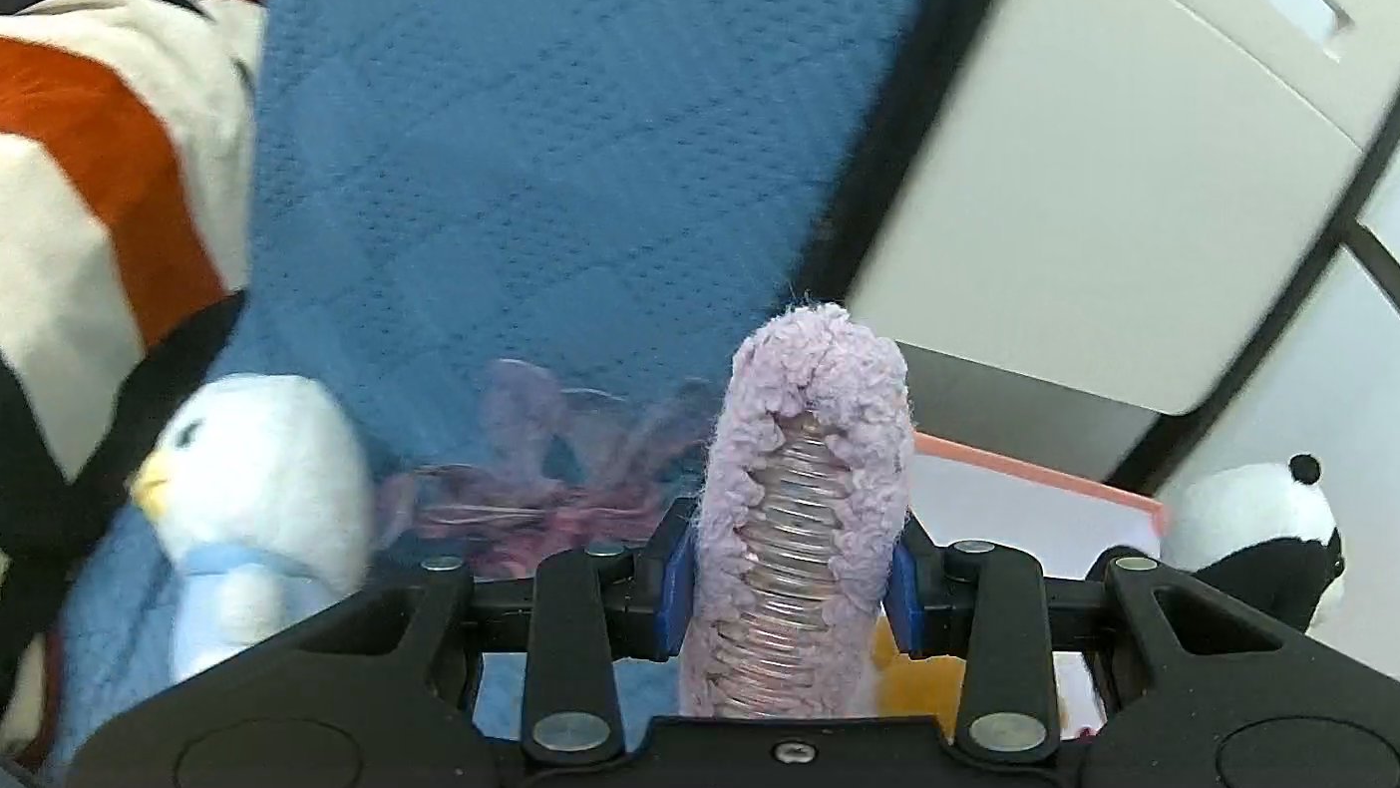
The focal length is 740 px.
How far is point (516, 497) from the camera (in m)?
0.386
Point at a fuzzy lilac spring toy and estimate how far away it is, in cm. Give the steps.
Position in the image: (803, 506)
Edges: (701, 501), (900, 531)
Span in the image = sqrt((900 - 701)^2 + (531 - 501)^2) = 201 px
Actual span ≈ 3.3 cm
Distance from the camera = focal length * actual span / span in the image = 740 * 3.3 / 201 = 12.1 cm
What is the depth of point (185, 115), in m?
0.368
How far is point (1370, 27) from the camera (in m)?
0.344
